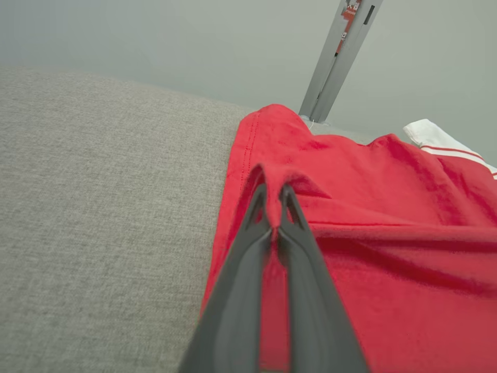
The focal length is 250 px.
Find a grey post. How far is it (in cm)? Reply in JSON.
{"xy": [331, 68], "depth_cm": 56.4}
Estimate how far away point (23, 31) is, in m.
0.455
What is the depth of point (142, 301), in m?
0.116
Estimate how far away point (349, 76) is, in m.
0.577
